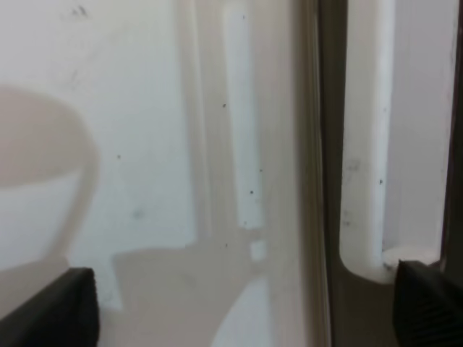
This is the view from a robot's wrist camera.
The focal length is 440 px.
Prompt: How far across, left or right, is the handle seen at (365, 144) from the jaws?
Response: Just about 3.3 centimeters to the right.

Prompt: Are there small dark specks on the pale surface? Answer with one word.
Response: Yes

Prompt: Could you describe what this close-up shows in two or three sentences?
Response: A pale, glossy panel with a raised vertical edge fills the left and middle of the view, dotted with small dark specks. To the right, past a dark gap, is a light, smooth, elongated piece with a rounded lower end against a dark brown background. Dark, blurry shapes, probably the gripper's fingers, poke into the two bottom corners.

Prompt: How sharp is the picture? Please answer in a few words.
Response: Soft and somewhat blurry.

